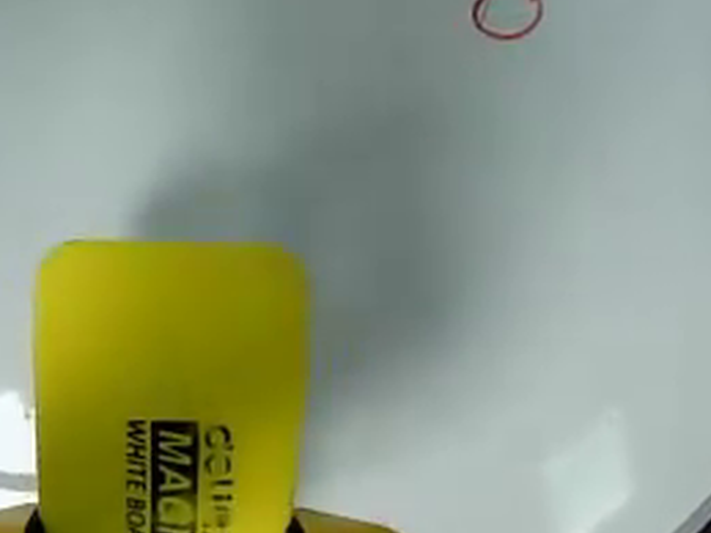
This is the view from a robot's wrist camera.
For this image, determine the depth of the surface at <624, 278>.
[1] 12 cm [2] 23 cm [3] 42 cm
2
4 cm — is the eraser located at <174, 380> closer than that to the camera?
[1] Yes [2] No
2
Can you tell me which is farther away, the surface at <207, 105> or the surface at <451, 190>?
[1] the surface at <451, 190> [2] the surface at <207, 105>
1
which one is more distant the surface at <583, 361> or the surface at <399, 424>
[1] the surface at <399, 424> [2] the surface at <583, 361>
2
